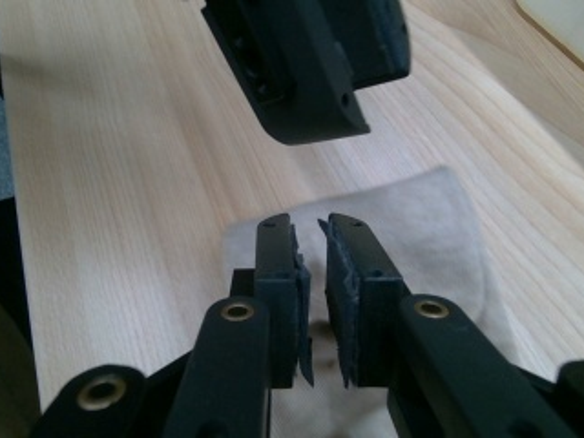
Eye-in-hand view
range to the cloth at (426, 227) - 167 mm
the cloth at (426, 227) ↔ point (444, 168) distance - 32 mm
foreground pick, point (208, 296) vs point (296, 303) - point (296, 303)
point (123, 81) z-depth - 208 mm
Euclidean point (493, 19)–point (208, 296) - 213 mm
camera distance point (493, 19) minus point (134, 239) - 56 mm
